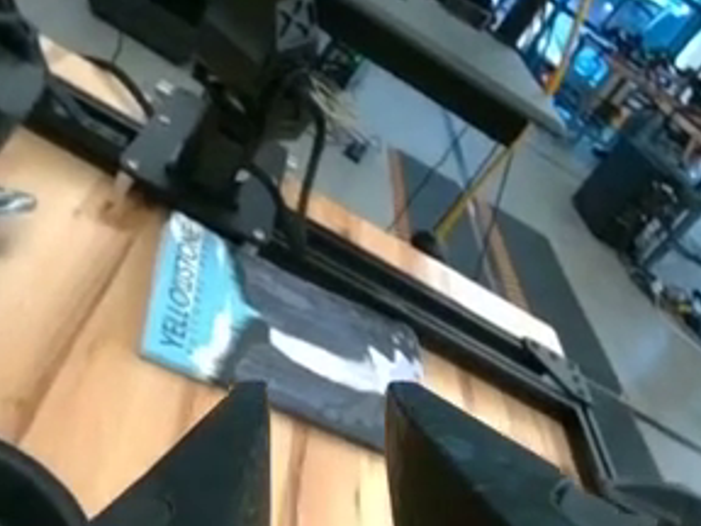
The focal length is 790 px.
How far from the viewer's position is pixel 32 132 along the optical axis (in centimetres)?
56.8

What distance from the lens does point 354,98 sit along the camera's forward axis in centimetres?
368.1

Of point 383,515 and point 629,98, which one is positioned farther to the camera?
point 629,98

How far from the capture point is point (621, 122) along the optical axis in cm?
478.9

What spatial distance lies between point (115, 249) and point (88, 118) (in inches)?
5.31

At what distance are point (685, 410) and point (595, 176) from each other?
1671 mm

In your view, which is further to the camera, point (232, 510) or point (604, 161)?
point (604, 161)

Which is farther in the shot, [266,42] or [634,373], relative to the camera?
[634,373]

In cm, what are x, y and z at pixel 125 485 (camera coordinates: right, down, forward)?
(-10.8, 10.7, 36.6)

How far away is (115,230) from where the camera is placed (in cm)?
53.0

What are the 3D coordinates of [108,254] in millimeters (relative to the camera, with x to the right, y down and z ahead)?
(-160, -6, 504)

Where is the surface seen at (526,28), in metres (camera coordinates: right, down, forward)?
(0.290, -0.393, 1.359)

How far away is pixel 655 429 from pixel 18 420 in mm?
2833

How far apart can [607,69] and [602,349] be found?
236.7 cm

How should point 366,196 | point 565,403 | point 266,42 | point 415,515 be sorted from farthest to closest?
point 366,196, point 565,403, point 266,42, point 415,515

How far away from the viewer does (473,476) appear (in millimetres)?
80

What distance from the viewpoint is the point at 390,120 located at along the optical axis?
3704 millimetres

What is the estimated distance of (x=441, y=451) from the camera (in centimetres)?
8.8

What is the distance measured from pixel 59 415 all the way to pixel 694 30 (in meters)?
5.09

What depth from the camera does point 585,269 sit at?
382.5 cm

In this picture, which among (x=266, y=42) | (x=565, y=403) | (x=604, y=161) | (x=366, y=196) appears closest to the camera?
(x=266, y=42)

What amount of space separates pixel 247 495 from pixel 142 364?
0.39 metres

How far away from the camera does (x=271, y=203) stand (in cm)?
62.8
